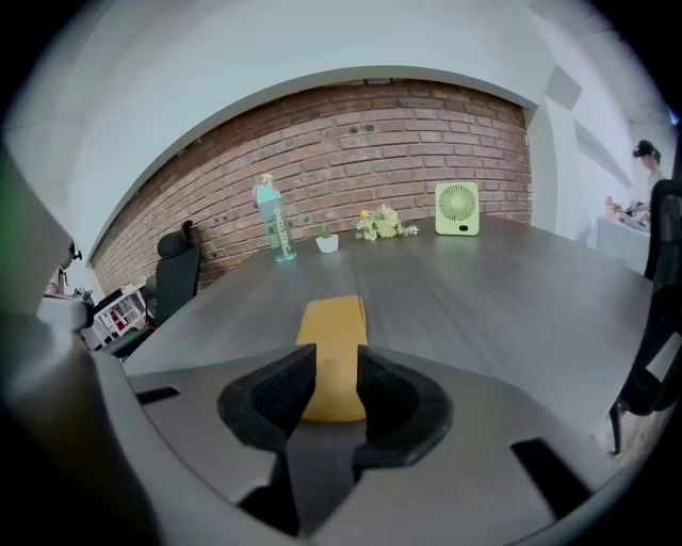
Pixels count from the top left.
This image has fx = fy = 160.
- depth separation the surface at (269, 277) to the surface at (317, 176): 26.0 cm.
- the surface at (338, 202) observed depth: 70.8 cm.
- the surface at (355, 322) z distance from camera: 15.7 cm.
